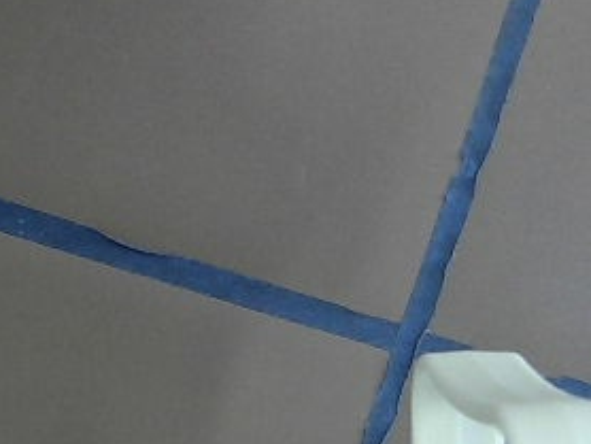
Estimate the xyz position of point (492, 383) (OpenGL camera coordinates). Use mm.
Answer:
(35, -29, -178)

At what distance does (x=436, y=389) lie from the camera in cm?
19.4

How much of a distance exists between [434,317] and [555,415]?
187mm

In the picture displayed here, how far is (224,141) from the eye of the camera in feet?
1.041

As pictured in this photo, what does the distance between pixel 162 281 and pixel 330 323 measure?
58mm

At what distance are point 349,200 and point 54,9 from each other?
0.111m

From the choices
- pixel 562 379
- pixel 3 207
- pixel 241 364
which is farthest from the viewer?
pixel 562 379

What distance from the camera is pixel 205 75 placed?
1.031ft

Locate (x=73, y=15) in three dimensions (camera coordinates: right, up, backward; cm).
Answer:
(-6.8, 6.3, -30.3)

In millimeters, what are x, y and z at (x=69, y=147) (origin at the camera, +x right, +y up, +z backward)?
(-70, 23, -306)

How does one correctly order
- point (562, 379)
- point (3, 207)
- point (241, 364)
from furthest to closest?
point (562, 379) → point (241, 364) → point (3, 207)

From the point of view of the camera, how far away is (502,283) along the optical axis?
344mm

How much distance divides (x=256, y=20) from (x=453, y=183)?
85 mm

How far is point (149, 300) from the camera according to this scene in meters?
0.316

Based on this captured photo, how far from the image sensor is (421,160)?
1.093 ft

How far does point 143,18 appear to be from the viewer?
30.8 centimetres

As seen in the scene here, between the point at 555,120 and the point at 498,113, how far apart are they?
0.81 inches

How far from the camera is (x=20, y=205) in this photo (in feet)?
0.997

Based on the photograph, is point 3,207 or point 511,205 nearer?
point 3,207

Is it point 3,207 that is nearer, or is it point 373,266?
point 3,207

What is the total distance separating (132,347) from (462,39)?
146 millimetres

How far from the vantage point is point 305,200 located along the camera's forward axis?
325 millimetres
